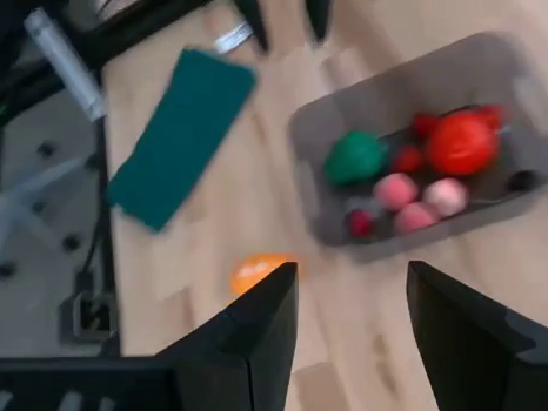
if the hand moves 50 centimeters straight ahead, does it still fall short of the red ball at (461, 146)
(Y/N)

N

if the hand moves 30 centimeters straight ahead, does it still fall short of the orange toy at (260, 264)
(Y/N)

N

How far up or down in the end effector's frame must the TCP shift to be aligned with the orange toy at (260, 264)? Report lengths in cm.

down 11.4 centimeters

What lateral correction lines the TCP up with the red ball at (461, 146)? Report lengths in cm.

right 10.6 centimeters

